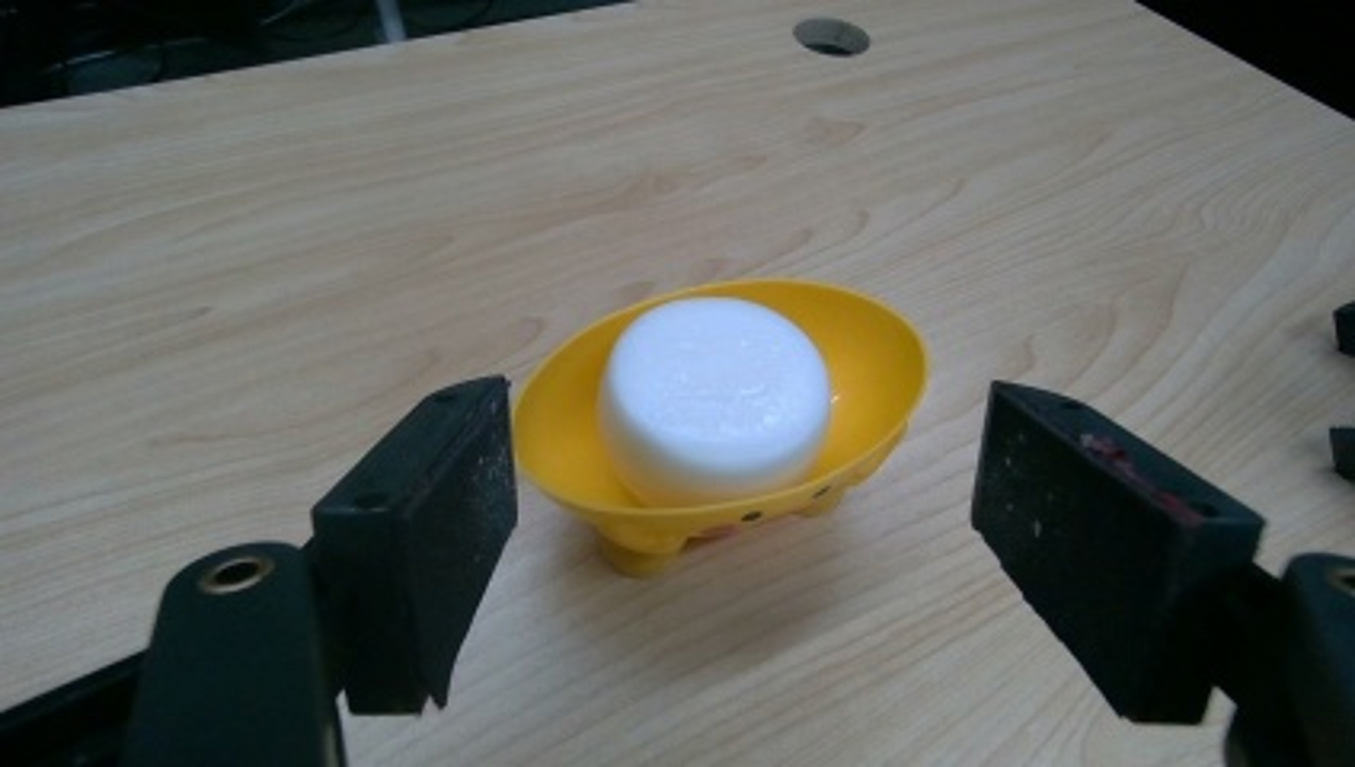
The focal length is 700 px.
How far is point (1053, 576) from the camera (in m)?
0.083
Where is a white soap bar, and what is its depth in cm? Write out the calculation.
Location: (717, 391)
Endpoints: (603, 412), (828, 384)
Span in pixels = √((828 - 603)² + (412 - 384)²) = 227 px
Real span ≈ 6.2 cm
Depth = focal length · real span / span in pixels = 700 · 6.2 / 227 = 19.1 cm
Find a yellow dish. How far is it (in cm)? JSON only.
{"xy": [867, 343], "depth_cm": 22.5}
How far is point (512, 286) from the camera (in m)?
0.293
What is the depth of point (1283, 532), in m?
0.246
